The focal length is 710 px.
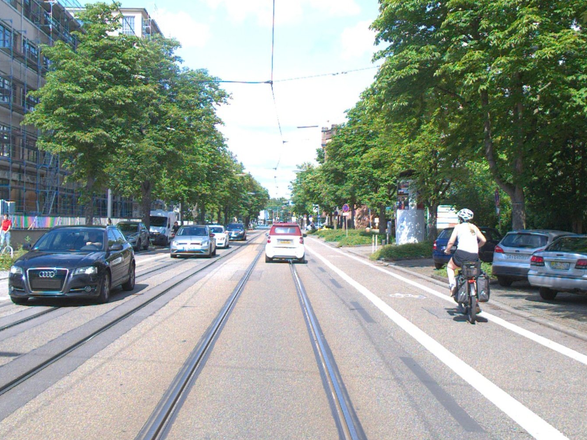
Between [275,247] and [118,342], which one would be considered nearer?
[118,342]

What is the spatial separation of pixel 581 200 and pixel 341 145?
26318mm

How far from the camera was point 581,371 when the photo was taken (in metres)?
7.98

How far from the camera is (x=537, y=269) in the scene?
15.2 m

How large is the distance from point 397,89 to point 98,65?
15191 mm

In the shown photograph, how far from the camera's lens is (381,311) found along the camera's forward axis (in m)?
13.0

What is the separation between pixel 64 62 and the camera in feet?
103

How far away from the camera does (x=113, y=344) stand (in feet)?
29.1

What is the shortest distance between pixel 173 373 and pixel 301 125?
161 feet

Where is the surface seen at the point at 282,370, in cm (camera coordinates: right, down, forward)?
(-11, 151, 746)

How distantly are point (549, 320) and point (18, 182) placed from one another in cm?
5536

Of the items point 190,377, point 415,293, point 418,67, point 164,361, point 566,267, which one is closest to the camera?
point 190,377

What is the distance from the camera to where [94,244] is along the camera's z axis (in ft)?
48.2

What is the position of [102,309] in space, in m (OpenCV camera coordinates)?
(-3.42, 1.52, 12.68)

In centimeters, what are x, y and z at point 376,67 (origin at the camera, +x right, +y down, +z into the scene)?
(246, -432, 2122)

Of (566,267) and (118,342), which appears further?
(566,267)

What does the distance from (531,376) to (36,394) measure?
195 inches

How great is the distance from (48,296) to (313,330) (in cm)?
533

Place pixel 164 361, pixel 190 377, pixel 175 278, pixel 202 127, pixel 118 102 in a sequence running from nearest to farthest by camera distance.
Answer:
1. pixel 190 377
2. pixel 164 361
3. pixel 175 278
4. pixel 118 102
5. pixel 202 127

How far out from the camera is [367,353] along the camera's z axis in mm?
8622

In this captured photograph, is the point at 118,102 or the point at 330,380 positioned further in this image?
the point at 118,102

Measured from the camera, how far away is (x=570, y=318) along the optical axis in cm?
1235

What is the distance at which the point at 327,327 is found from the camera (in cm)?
1058
